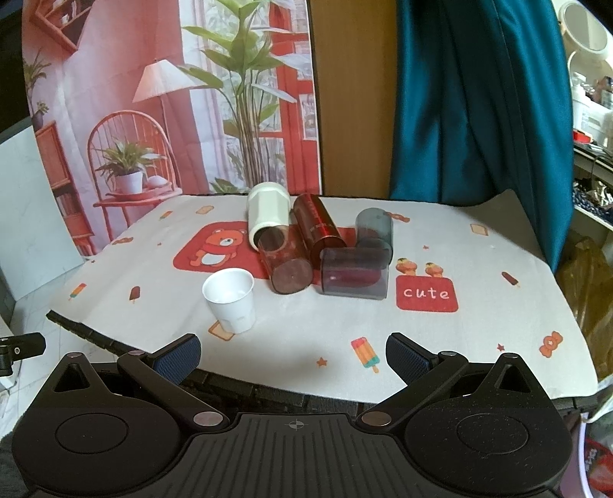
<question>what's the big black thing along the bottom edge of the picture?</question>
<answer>a robot gripper</answer>
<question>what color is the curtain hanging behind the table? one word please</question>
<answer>teal</answer>
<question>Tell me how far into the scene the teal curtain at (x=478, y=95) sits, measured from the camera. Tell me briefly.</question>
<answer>Estimated at 36.3 cm.</answer>
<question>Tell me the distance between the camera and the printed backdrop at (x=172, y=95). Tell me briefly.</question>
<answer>Estimated at 70.8 cm.</answer>
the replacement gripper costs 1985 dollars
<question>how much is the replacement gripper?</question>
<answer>the replacement gripper costs 1985 dollars.</answer>
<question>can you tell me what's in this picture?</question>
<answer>a black gripper is in front of a table with a cartoon-patterned cover and a group of cups on it, with a printed pink room backdrop and a curtain behind.</answer>
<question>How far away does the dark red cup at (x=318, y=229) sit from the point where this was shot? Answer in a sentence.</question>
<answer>I'd say 43.5 cm.</answer>
